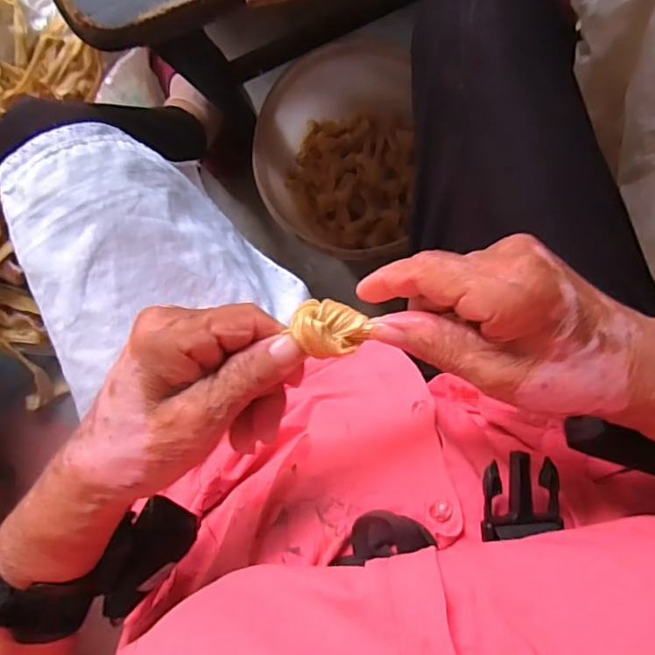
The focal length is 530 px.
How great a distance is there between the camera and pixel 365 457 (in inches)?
11.53

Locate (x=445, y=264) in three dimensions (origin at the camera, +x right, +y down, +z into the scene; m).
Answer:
(0.047, -0.025, 0.210)

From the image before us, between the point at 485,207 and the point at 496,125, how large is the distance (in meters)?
0.051

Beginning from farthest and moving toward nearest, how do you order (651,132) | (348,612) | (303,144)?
1. (303,144)
2. (651,132)
3. (348,612)

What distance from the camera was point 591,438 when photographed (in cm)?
26.3

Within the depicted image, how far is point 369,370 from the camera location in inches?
15.47

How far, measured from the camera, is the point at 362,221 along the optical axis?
2.377 ft

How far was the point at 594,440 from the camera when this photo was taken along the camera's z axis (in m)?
0.262

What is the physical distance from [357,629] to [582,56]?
596mm

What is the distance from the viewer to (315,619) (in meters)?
0.201

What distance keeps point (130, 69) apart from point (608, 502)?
0.796 meters

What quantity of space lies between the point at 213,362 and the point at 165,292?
0.184 metres

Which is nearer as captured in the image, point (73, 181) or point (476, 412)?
point (476, 412)

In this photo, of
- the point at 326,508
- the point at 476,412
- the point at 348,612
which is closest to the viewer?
the point at 348,612

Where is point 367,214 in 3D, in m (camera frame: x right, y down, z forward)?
(0.055, -0.154, 0.725)

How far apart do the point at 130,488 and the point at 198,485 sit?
13.9 cm

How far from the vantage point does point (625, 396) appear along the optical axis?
8.15 inches

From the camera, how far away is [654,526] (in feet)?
0.746

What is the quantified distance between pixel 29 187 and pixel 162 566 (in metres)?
0.266

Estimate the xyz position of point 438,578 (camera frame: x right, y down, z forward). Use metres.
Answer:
(0.041, 0.093, 0.196)

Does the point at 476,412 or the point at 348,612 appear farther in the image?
the point at 476,412

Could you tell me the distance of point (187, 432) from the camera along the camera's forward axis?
21.1cm
